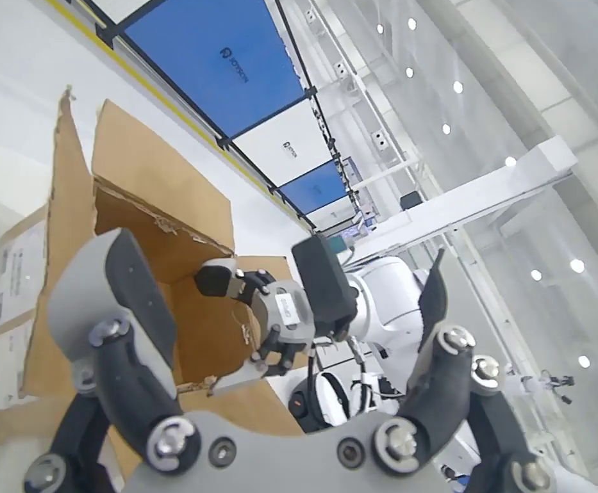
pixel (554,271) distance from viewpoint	6.87 metres
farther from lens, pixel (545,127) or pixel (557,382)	pixel (545,127)
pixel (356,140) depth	7.37 metres
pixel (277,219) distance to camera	4.34 metres
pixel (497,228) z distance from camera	7.75 metres
